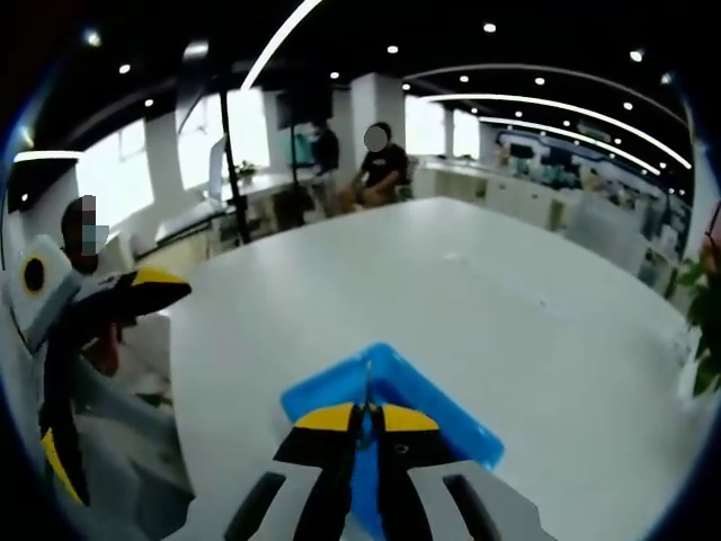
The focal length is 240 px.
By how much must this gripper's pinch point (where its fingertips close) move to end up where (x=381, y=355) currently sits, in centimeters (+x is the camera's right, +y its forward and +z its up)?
(1.5, 11.9, -1.0)

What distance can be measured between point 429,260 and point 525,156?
4869 mm

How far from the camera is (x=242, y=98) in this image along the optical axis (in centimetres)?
252.1

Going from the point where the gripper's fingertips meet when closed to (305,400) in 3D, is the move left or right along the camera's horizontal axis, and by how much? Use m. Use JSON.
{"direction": "left", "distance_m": 0.060}

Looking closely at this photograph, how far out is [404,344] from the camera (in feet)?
1.030

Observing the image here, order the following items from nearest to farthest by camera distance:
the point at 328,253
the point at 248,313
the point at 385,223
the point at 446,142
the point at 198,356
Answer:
the point at 198,356 → the point at 248,313 → the point at 328,253 → the point at 385,223 → the point at 446,142

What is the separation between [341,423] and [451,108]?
6.180 metres

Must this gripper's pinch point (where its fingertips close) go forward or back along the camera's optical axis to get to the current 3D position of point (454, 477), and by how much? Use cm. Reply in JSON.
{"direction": "back", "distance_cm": 7.7}

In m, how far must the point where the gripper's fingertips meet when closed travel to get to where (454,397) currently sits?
0.163

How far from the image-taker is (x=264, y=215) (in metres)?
2.470

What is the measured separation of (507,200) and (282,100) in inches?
90.53

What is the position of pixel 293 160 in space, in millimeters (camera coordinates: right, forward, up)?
(-529, 1565, 960)

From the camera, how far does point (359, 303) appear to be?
394 mm

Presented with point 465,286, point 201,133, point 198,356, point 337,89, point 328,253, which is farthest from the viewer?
point 337,89

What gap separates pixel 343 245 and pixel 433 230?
0.277 metres

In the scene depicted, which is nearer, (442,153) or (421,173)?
(421,173)

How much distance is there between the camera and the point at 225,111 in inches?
22.88

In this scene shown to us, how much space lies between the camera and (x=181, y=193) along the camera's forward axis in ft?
9.017

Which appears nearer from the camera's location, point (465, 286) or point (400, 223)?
point (465, 286)

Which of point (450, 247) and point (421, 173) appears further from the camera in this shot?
point (421, 173)

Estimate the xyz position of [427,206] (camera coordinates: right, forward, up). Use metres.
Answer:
(0.261, 0.910, 0.329)

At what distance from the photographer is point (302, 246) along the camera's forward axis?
60.9 cm

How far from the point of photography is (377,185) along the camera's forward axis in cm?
192.5

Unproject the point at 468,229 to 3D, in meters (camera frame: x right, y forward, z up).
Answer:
(0.327, 0.681, 0.182)

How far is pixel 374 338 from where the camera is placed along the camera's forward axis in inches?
12.79

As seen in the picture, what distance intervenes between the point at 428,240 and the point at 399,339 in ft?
1.213

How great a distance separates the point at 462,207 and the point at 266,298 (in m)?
0.854
